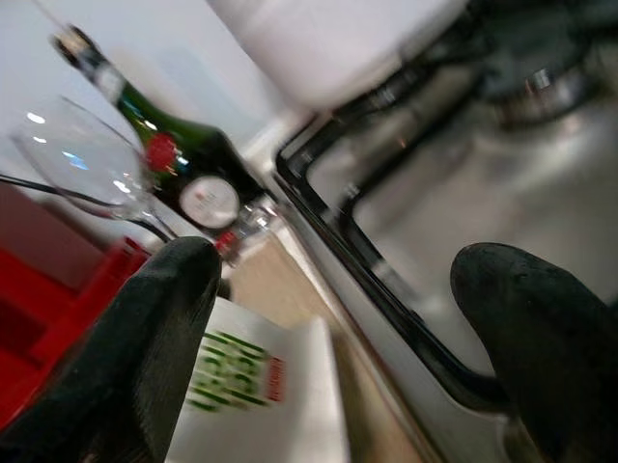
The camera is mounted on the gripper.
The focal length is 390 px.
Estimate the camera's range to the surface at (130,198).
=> 37.1 cm.
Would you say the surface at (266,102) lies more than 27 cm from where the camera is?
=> Yes.
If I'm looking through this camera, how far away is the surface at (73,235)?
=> 42.0 cm.
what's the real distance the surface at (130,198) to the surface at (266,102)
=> 20.4 cm.
